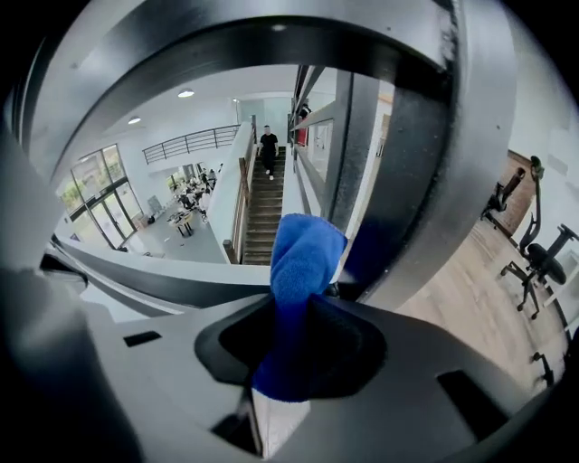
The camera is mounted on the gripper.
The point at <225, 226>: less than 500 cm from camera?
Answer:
yes
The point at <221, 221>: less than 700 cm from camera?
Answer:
yes
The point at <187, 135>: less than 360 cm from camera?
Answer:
no
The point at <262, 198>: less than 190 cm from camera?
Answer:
no
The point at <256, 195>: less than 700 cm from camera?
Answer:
yes
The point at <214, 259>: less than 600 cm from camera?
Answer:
yes
